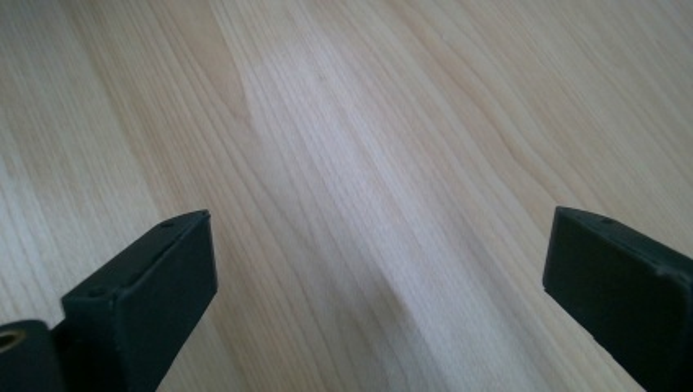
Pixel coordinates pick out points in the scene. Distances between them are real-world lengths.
1. How far are pixel (49, 146) and pixel (162, 234) from each other?
7 cm
2. Please give distance of pixel (195, 44) from pixel (278, 345).
11 cm
3. Looking at this photo, is pixel (549, 113) farther from the camera than pixel (49, 146)? Write 1 for yes and 0 for no.
1
